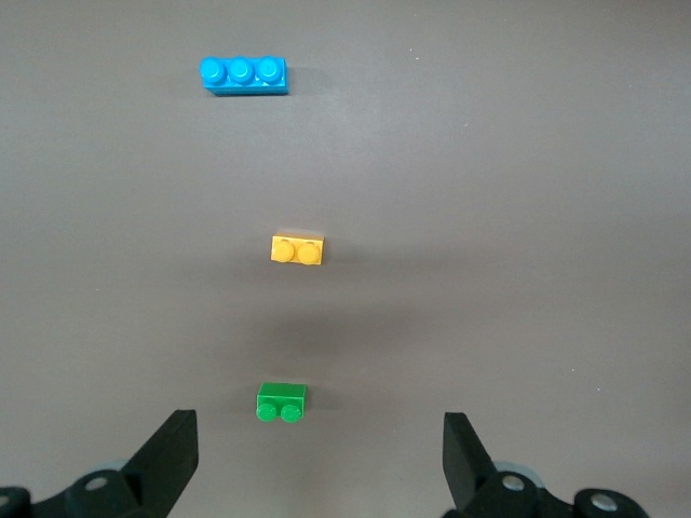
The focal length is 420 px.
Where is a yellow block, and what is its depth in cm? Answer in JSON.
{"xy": [298, 248], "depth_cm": 52.1}
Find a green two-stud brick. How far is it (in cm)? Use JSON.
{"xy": [282, 399], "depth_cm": 56.2}
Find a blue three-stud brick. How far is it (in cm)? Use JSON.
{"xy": [227, 76], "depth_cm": 47.4}
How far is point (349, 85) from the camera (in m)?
0.517
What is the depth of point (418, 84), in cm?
51.9
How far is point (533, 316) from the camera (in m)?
0.587
